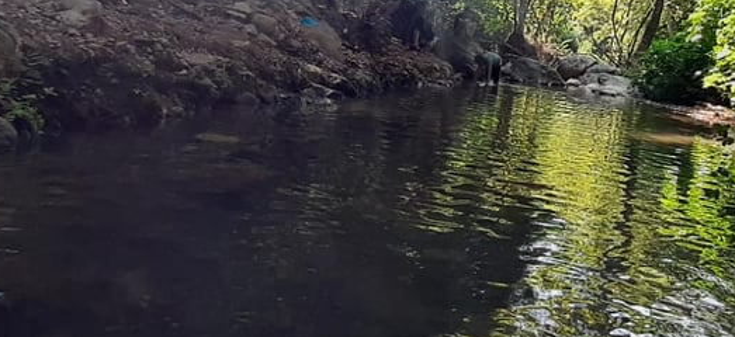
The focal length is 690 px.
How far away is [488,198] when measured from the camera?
6347mm

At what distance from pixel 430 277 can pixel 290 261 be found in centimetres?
85

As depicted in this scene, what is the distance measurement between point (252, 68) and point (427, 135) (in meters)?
3.58

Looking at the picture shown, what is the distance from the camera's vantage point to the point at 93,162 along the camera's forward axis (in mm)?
6659

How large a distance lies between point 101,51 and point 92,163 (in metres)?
2.62

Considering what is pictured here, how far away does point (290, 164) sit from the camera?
7210 mm

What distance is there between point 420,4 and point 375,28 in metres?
4.21

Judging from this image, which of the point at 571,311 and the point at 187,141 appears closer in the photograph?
the point at 571,311

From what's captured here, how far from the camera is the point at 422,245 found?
4.87 m

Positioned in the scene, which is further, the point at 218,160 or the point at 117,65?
the point at 117,65

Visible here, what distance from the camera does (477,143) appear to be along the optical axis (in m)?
9.71

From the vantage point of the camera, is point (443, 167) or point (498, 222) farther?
point (443, 167)

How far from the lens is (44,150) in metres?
6.92

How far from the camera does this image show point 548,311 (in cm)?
381

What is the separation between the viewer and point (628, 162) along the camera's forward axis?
913cm

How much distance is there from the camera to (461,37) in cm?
2680

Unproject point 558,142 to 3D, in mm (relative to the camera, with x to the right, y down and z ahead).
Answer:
(3060, -399, 10640)

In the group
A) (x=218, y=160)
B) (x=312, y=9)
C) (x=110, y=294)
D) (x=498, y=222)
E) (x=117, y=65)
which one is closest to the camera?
(x=110, y=294)

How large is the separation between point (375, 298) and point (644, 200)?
3999mm

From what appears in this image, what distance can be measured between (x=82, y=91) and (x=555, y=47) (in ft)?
138

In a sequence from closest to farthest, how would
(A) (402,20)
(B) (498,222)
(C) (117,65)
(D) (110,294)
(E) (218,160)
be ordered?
1. (D) (110,294)
2. (B) (498,222)
3. (E) (218,160)
4. (C) (117,65)
5. (A) (402,20)

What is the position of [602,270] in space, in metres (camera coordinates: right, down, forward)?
(1.58, 0.69, 4.50)

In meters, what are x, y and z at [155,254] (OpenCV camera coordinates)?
(-1.17, 0.47, 4.42)
